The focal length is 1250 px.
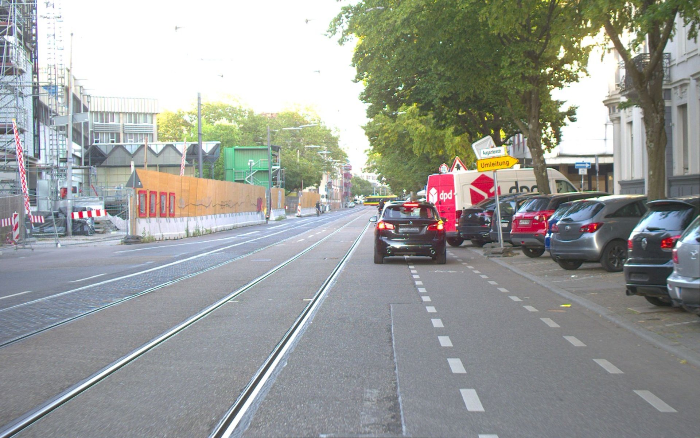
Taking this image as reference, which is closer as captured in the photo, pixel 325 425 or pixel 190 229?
pixel 325 425

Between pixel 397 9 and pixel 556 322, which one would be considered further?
pixel 397 9

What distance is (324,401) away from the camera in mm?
9712

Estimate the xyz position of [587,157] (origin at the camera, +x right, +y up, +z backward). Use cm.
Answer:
(1252, 296, -6530)

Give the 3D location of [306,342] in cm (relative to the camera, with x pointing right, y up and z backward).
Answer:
(-45, -138, -1359)

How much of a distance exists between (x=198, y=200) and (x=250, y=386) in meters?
52.7

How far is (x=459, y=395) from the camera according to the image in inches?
390

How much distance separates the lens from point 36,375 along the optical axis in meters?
11.3

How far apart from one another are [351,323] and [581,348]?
3715 millimetres

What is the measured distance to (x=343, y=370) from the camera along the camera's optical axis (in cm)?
1143

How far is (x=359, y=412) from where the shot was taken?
9.06 metres

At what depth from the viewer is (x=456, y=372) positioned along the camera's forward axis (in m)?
11.3

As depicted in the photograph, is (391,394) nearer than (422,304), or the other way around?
(391,394)

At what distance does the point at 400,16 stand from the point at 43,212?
2330cm

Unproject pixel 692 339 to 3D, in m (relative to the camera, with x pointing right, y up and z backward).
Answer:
(3.67, -1.33, -13.32)

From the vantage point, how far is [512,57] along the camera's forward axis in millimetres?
36066

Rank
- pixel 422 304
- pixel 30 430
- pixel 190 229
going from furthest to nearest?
1. pixel 190 229
2. pixel 422 304
3. pixel 30 430

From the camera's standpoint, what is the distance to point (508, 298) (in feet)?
65.3

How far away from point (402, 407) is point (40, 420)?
2.65m

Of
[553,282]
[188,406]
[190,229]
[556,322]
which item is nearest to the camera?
[188,406]

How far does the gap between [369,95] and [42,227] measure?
47.2 ft

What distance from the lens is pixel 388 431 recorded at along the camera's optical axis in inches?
331

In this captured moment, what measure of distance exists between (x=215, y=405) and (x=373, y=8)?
26.9 metres
